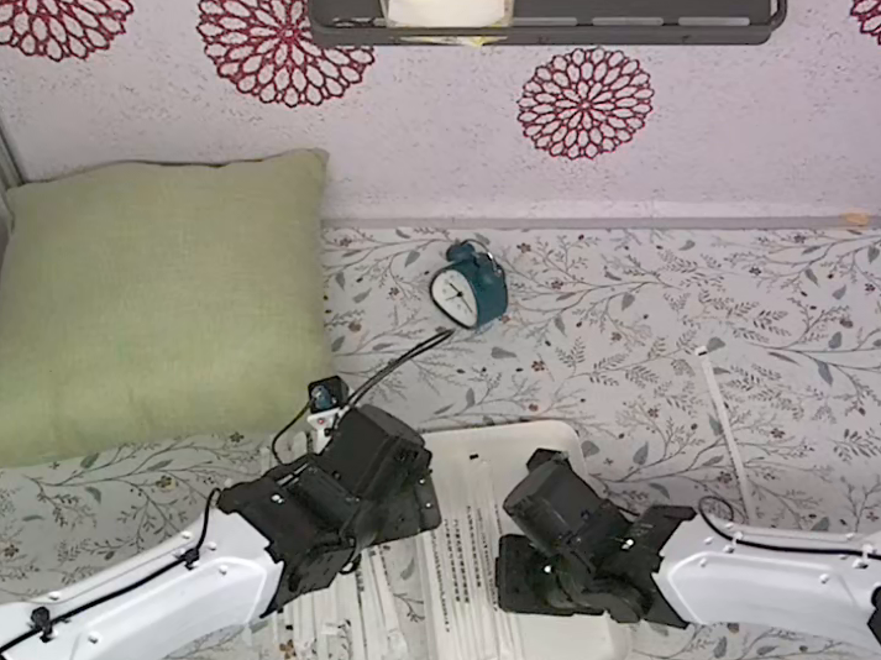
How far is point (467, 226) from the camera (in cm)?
124.6
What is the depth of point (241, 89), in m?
1.120
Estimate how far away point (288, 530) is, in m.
0.607
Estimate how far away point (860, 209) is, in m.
1.280
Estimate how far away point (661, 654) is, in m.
0.878
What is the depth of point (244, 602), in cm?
57.4
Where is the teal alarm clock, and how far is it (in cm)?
(471, 284), 108.3 cm
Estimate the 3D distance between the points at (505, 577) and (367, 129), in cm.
60.7
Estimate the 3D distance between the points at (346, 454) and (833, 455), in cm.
62.5
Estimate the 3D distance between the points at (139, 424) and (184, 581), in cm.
43.8
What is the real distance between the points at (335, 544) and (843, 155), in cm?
91.7
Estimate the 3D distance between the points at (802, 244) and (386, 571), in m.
0.712
